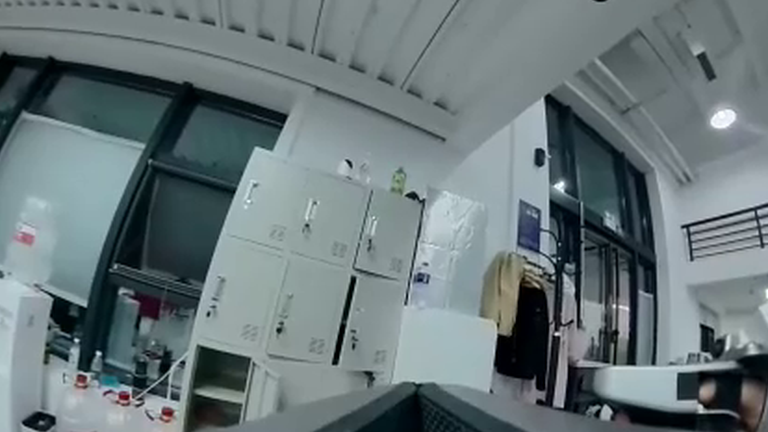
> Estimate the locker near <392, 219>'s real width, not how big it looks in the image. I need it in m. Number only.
0.28
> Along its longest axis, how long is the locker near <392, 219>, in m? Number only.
0.42
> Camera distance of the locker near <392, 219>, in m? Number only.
1.41
